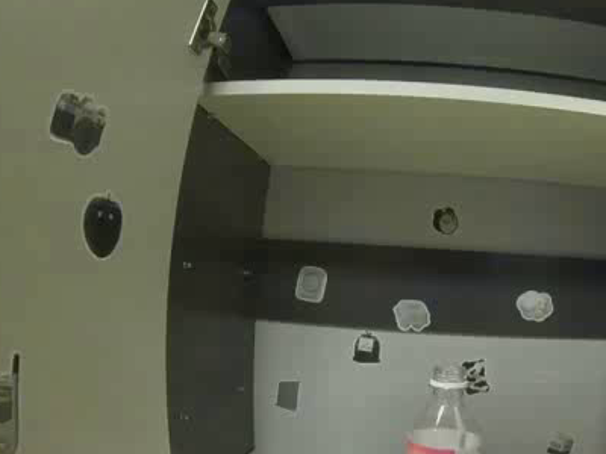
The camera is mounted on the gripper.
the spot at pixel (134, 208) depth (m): 0.345
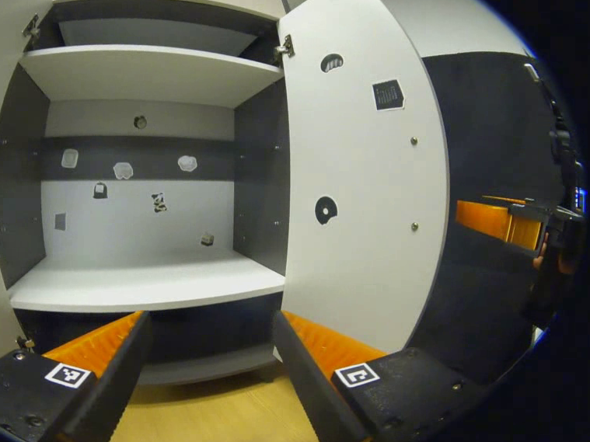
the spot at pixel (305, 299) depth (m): 0.369
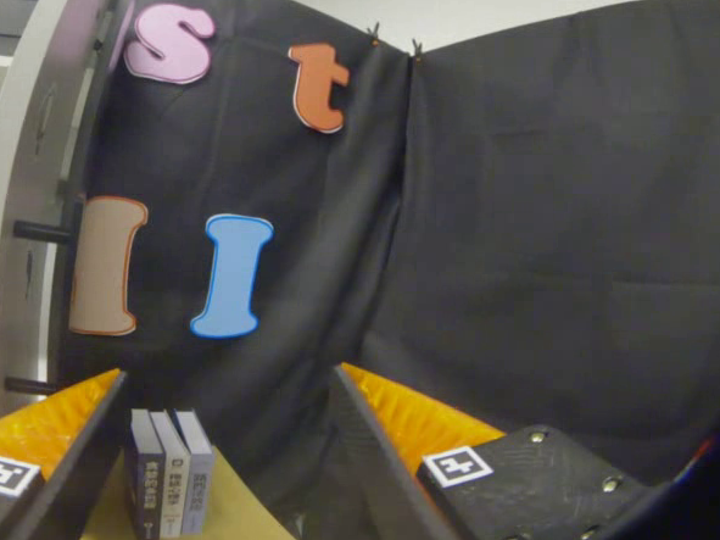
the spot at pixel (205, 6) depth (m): 0.634
